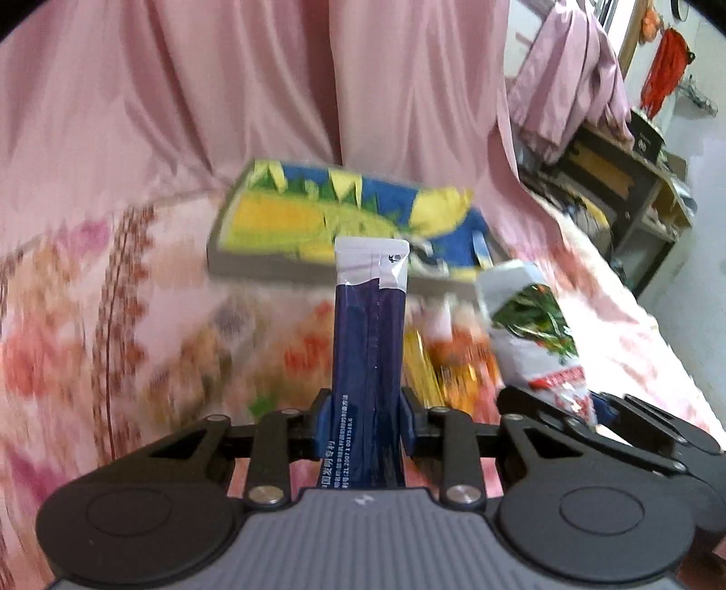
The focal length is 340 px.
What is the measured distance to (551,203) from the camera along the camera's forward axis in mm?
609

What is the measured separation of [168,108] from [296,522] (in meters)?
0.525

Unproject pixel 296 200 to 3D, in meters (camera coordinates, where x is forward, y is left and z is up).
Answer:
(0.441, 0.096, 0.158)

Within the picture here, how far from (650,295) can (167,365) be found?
7.164ft

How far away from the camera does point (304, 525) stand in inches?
1.99

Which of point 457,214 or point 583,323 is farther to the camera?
point 457,214

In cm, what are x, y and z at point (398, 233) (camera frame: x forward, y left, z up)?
(44.7, -4.5, 11.1)

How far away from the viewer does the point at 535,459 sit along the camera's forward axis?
0.067 m

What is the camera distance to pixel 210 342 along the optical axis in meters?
0.220

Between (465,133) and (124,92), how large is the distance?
567mm

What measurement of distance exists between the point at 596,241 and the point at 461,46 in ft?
1.538

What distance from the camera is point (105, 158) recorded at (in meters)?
0.331

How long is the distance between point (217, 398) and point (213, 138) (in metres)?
0.388

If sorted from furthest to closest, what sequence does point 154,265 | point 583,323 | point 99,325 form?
point 583,323 → point 154,265 → point 99,325

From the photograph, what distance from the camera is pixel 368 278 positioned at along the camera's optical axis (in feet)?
0.567

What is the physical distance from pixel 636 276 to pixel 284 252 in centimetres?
196.8

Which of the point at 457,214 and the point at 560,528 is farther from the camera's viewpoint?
the point at 457,214

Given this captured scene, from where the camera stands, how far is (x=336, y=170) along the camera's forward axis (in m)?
0.486

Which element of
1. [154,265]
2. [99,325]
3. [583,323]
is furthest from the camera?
[583,323]

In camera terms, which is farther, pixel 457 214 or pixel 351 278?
pixel 457 214

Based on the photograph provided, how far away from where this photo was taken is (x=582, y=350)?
1.287ft

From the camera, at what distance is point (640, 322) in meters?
0.400

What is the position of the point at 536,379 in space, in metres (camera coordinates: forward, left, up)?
(0.165, -0.094, -0.035)
